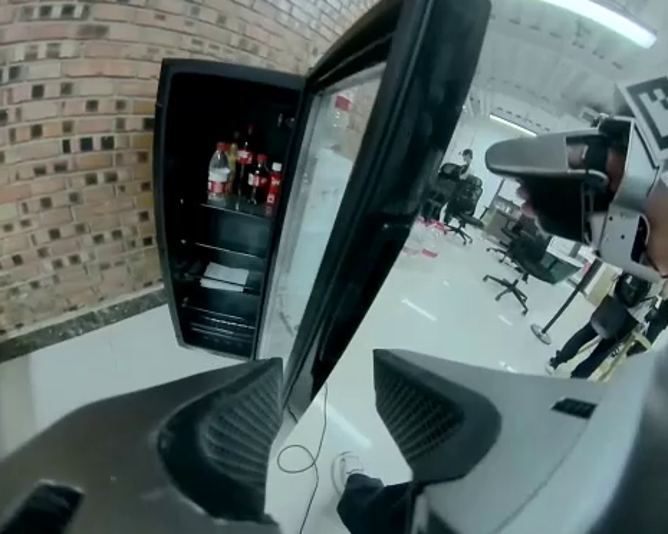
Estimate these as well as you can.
Which is farther out, the spot at column 457, row 246 or the spot at column 292, row 164?
spot at column 457, row 246

For this image, is the camera closer to the spot at column 490, row 240 or not, when compared with the spot at column 211, row 273? (yes/no)
No

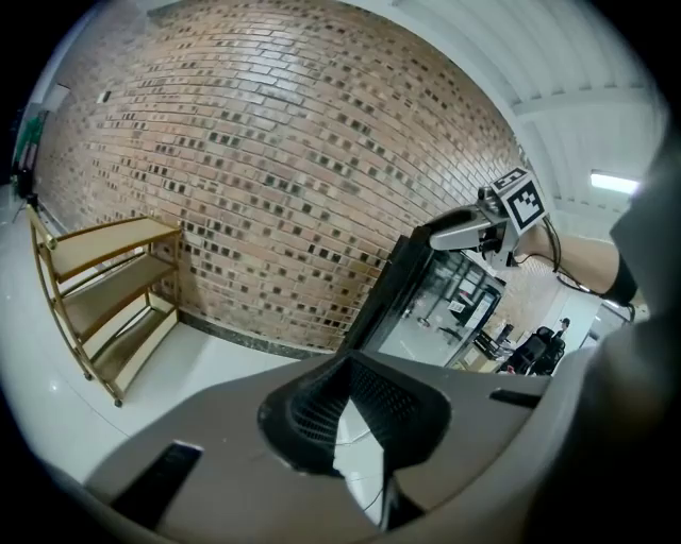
Which is farther out, the spot at column 263, row 353 or the spot at column 315, row 196?
spot at column 263, row 353

For this image, is the camera closer to the spot at column 355, row 136 or not, when compared with the spot at column 232, row 311? (yes/no)
Yes

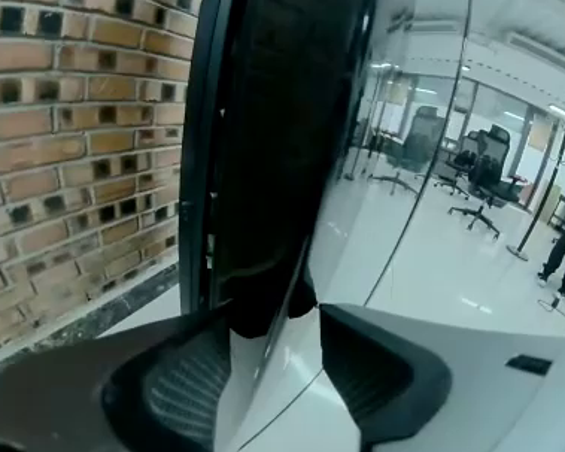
Which is farther out, the spot at column 169, row 115 or the spot at column 133, row 120?
spot at column 169, row 115

For this image, is the camera closer to the spot at column 179, row 82 or not, when compared with the spot at column 130, row 108? (yes/no)
No

